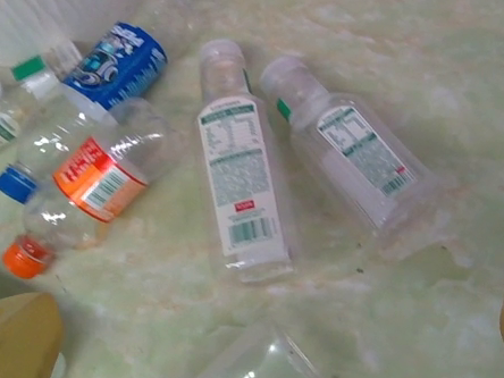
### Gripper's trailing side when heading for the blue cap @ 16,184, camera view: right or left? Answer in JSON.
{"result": "right"}

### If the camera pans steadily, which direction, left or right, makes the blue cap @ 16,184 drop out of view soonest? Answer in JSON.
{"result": "right"}

